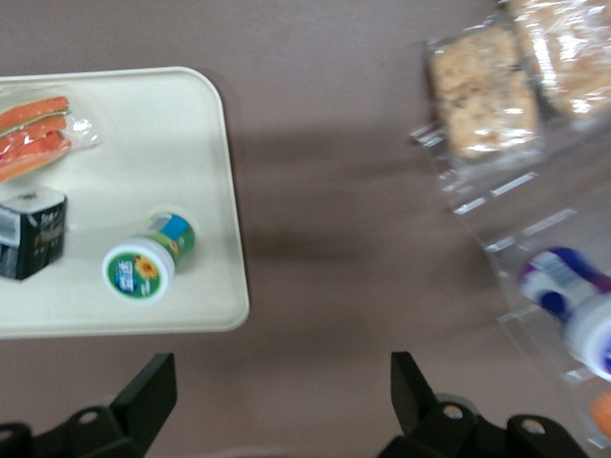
Camera-to-tray @ <227, 181> range?

35.0cm.

From the viewpoint of this shot, is the point at <544, 374> under 30cm away?

No.

Can you tell how far the gum @ <143, 265> is from the camera?

29.4cm.

Tell me the distance from the camera to the blue-lidded bottle @ <574, 310>.

22.5cm.

Does the point at <434, 120> or the point at <473, 52> sit farther from the camera?

The point at <434, 120>.

What is the depth value of the point at <45, 161>?

31.6cm.

